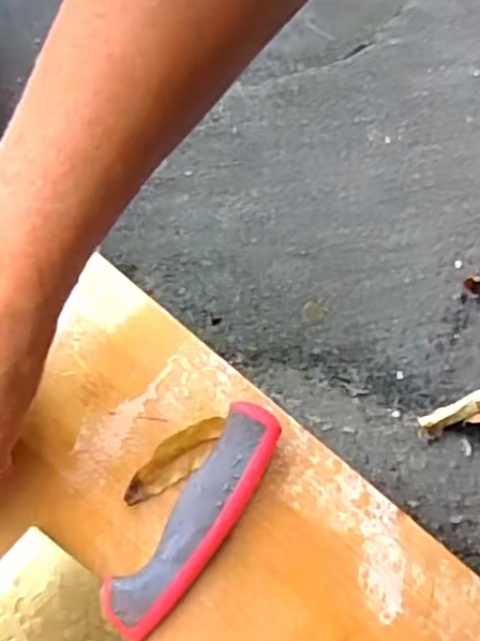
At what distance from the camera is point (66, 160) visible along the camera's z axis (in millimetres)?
214

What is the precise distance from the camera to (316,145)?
0.498 m

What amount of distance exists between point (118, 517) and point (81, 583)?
0.041m

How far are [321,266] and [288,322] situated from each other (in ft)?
0.150

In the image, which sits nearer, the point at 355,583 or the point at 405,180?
the point at 355,583

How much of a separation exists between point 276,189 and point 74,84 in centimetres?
28.9

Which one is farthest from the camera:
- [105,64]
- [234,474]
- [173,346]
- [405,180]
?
[405,180]

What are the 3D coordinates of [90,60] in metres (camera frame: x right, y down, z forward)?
(-0.045, -0.075, 0.202)

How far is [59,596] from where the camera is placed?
13.41 inches

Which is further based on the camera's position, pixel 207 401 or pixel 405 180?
pixel 405 180

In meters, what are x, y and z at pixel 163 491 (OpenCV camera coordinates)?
(-0.043, 0.096, 0.368)

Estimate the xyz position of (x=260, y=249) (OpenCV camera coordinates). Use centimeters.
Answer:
(1.2, -4.6, 46.9)

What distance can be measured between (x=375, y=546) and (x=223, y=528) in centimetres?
8.7

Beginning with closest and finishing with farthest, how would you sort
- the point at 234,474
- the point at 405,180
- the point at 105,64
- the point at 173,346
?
1. the point at 105,64
2. the point at 234,474
3. the point at 173,346
4. the point at 405,180

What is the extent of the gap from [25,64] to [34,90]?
12.09 inches

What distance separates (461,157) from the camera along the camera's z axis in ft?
1.665

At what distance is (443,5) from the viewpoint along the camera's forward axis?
0.538 meters

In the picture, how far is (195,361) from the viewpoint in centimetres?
39.4

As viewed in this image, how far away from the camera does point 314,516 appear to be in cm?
37.6

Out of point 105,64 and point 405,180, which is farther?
point 405,180

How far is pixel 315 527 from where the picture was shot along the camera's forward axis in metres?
0.374

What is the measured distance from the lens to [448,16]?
537 mm

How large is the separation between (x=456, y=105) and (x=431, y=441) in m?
0.244
